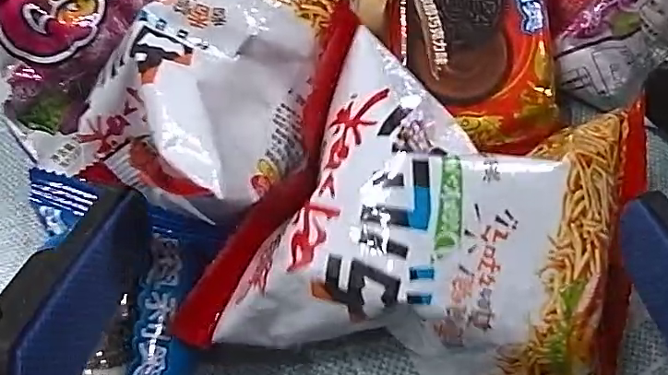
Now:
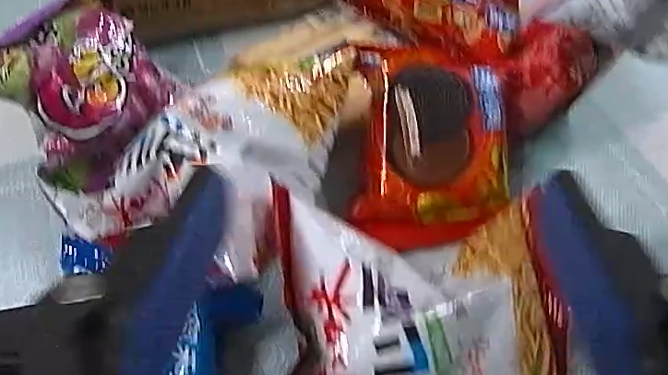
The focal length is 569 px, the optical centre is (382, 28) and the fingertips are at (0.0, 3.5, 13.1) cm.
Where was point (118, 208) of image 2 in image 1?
[95, 133]
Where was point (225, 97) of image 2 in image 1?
out of view
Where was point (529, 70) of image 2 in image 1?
out of view
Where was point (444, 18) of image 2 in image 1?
out of view
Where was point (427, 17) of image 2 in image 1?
out of view
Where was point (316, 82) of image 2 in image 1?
out of view
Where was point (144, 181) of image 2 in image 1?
[120, 94]
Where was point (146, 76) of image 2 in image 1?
out of view
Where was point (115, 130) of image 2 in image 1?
[92, 52]
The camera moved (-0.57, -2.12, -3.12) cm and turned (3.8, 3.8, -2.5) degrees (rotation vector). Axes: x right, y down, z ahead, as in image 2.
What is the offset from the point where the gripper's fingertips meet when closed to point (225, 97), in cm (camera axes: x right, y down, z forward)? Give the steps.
Match in image 1: out of view, so can't triangulate
Depth by eye ≈ 16.7 cm
Right of the camera ≈ -4.8 cm
Down from the camera ≈ 2.1 cm
Offset = (right, down, depth) - fingertips = (-4.8, 2.1, 16.7) - (0.0, 3.5, 13.1) = (-4.8, -1.4, 3.6) cm
Between the fingers? no
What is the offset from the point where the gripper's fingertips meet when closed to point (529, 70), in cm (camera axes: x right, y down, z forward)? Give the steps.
Match in image 1: out of view, so can't triangulate
Depth by eye ≈ 20.7 cm
Right of the camera ≈ 5.5 cm
Down from the camera ≈ 1.6 cm
Offset = (right, down, depth) - fingertips = (5.5, 1.6, 20.7) - (0.0, 3.5, 13.1) = (5.5, -1.9, 7.6) cm
Between the fingers? no
